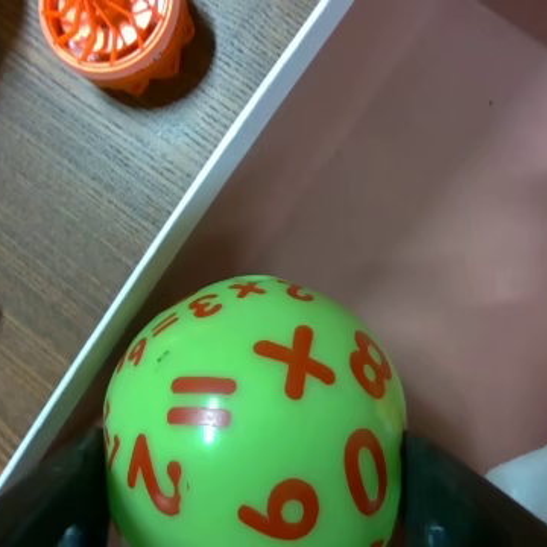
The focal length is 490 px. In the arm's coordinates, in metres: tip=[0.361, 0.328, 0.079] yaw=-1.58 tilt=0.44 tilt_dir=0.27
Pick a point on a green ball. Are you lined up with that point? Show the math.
Green ball: pixel (256, 401)
Going straight down, the gripper lands at: (264, 452)
Gap right in the image ≈ 0.001 m
Gap up in the image ≈ 0.015 m
Image right, in the arm's axes = (cos(yaw), sin(yaw)) = (cos(-1.58), sin(-1.58)) = (-0.009, -1.000)
Image up, in the arm's axes = (-sin(yaw), cos(yaw)) = (1.000, -0.009)
Move = gap right × image right + gap up × image up = 0.001 × (-0.009, -1.000) + 0.015 × (1.000, -0.009) = (0.015, -0.001) m
Target = tip + move = (0.361, 0.328) + (0.015, -0.001) = (0.376, 0.327) m
Length of the move = √(0.015² + (-0.001)²) = 0.015 m
Lined up (within 0.02 m)? 0.015 < 0.02, so yes
